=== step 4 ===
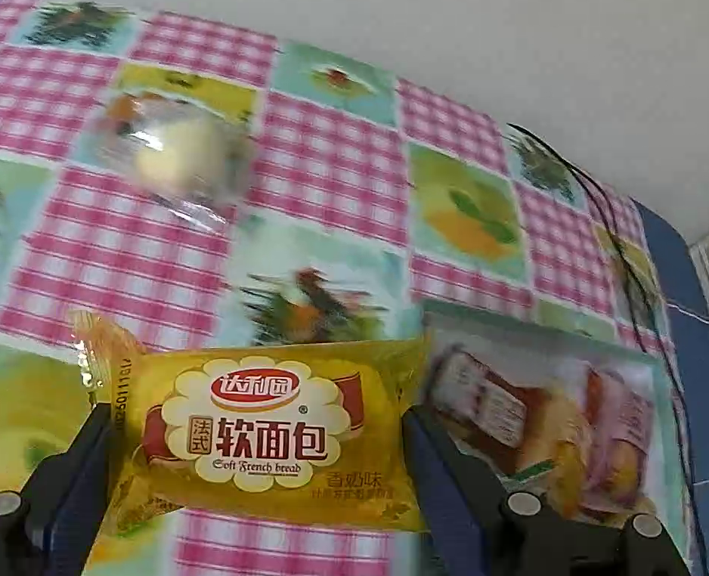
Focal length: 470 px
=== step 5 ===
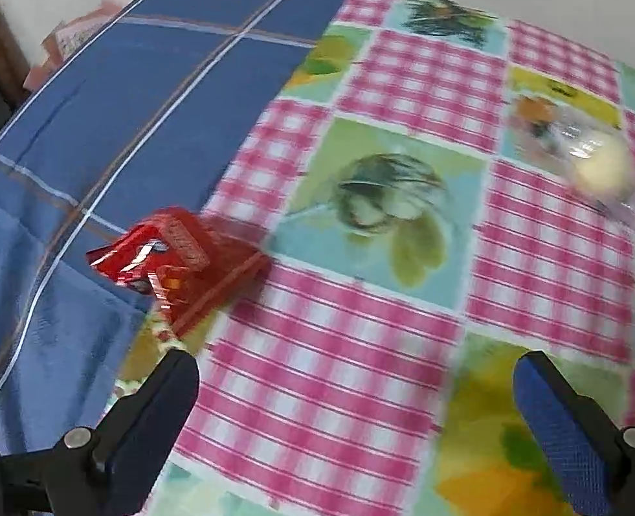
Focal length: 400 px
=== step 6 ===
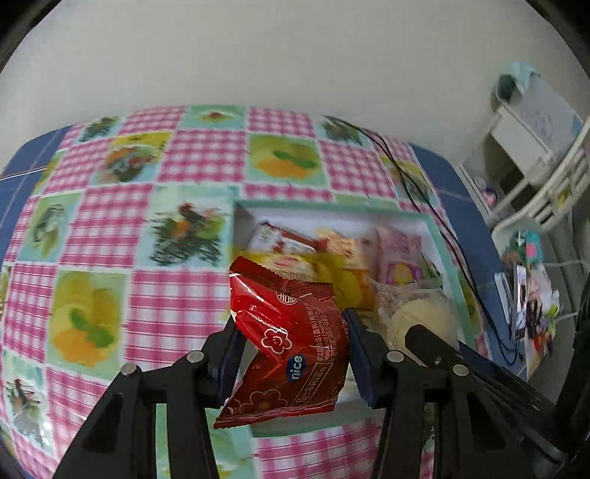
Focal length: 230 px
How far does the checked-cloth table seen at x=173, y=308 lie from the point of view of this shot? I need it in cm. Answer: 19.7 cm
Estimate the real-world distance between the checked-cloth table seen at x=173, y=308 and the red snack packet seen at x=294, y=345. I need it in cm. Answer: 16.8 cm
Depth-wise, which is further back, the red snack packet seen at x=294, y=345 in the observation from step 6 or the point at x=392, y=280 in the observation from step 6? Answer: the point at x=392, y=280 in the observation from step 6
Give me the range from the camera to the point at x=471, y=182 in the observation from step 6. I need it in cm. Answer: 54.0 cm
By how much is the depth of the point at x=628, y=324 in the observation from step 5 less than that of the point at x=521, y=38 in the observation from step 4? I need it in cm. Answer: 21.3 cm
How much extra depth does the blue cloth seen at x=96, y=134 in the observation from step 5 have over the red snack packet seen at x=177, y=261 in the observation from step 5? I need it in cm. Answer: 10.4 cm
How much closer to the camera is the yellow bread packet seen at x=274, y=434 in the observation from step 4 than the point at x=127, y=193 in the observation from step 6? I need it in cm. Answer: 15.2 cm
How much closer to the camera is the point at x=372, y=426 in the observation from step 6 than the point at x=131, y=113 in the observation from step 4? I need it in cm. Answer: 12.5 cm
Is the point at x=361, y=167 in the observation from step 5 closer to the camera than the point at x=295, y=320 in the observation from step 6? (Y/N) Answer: N
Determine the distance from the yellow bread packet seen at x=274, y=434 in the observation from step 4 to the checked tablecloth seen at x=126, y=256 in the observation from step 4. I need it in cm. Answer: 19.9 cm
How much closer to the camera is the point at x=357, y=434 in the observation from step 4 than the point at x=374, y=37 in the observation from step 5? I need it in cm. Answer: 22.4 cm
